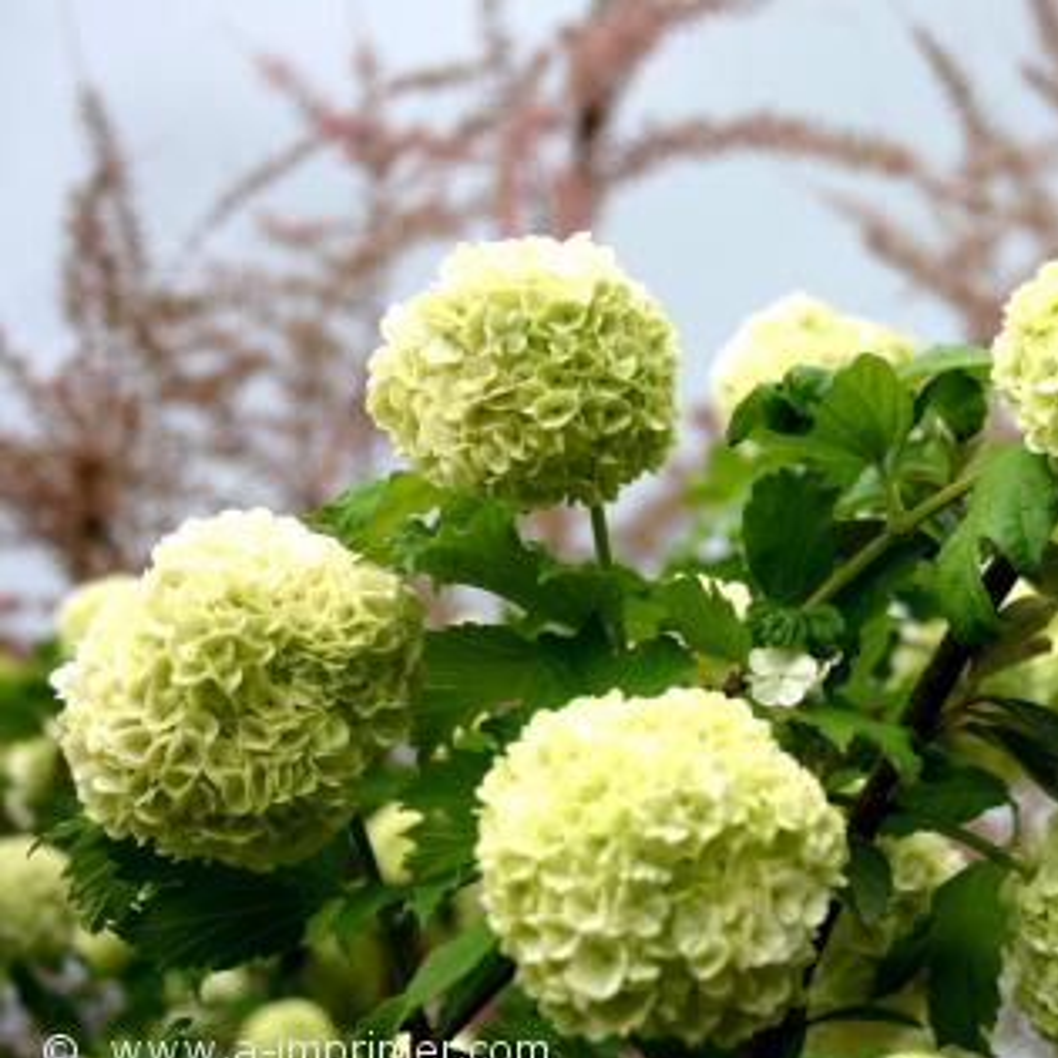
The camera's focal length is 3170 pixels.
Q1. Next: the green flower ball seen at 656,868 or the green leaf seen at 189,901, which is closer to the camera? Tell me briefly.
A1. The green flower ball, it seems.

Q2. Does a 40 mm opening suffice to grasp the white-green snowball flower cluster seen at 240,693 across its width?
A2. no

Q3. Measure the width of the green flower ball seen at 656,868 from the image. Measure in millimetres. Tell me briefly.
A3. Around 70 mm, I'd say.

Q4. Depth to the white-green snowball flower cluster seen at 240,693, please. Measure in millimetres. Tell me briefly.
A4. Maybe 663 mm.

